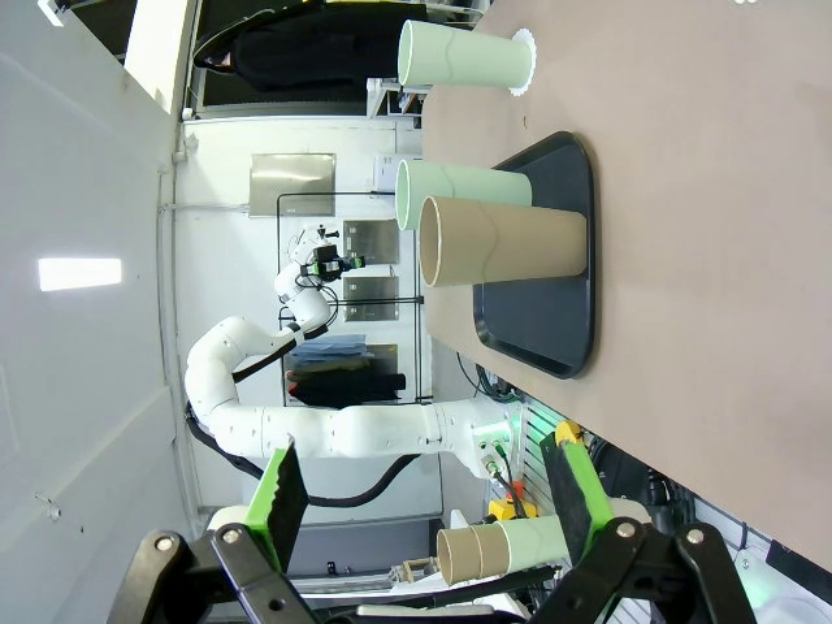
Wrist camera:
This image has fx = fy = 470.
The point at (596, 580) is 21.6 cm above the table.
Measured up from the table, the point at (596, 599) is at 21.9 cm.
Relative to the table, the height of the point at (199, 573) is 29.7 cm.
